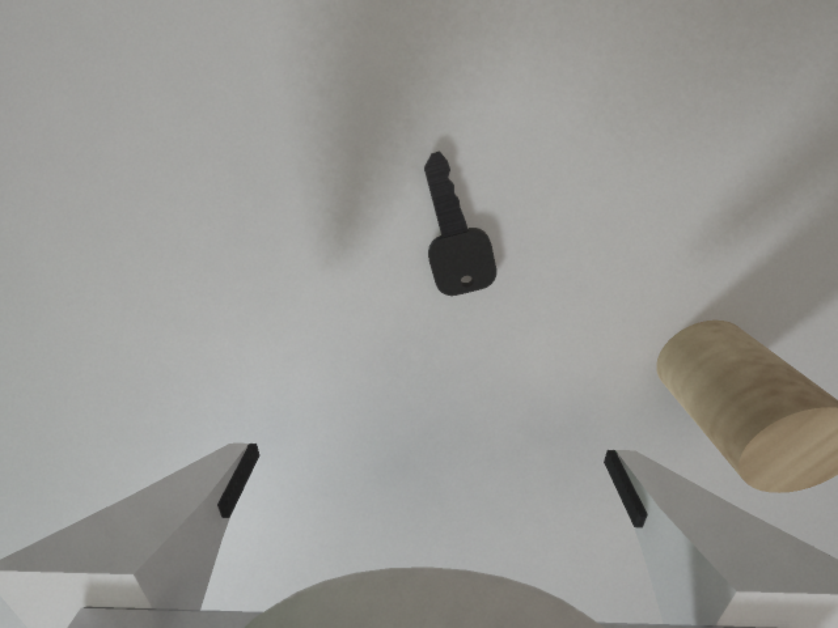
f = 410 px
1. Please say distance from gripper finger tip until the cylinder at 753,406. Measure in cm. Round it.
9
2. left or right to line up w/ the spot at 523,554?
right
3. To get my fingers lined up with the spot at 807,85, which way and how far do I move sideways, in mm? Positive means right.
96
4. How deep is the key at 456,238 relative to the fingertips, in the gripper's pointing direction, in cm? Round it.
3
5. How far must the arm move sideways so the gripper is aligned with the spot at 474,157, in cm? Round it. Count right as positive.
1
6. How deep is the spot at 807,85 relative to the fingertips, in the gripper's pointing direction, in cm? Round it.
4
